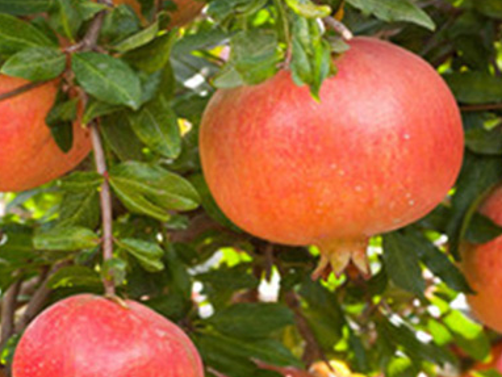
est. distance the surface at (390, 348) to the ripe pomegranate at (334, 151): 281mm
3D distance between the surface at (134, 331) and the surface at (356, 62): 128mm
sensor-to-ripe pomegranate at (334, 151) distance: 718mm
